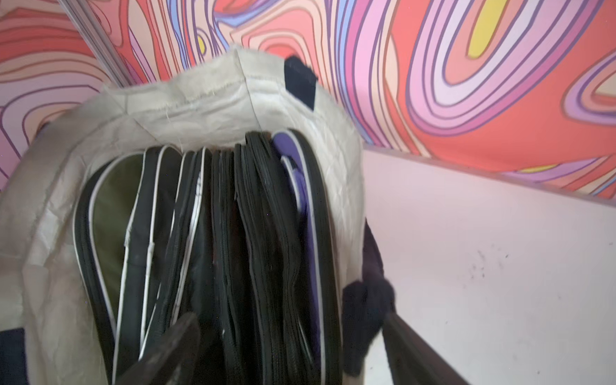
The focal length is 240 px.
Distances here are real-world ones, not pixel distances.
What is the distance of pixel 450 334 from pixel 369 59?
16.10 inches

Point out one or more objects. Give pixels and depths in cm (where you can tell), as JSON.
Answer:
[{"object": "navy strap", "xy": [364, 311]}, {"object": "cases", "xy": [255, 220], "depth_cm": 23.0}]

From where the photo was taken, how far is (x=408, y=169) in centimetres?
48.4

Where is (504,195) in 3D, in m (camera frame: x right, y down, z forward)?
(0.354, 0.005, 0.457)

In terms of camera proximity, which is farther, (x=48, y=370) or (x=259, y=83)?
(x=259, y=83)

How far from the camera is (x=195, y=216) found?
22.5cm

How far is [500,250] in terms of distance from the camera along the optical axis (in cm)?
40.1

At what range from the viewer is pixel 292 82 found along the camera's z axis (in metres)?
0.210

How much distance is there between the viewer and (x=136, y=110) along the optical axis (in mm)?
225

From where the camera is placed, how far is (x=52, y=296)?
0.163 meters

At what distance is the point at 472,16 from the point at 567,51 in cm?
12.9

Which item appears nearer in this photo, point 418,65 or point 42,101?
point 418,65

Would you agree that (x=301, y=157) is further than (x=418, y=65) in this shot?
No

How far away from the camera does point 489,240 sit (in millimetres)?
410

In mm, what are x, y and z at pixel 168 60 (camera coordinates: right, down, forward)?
(-328, -288, 525)

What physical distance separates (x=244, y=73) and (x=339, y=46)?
0.804ft

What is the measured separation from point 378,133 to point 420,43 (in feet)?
0.558

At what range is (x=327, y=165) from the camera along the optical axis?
216mm
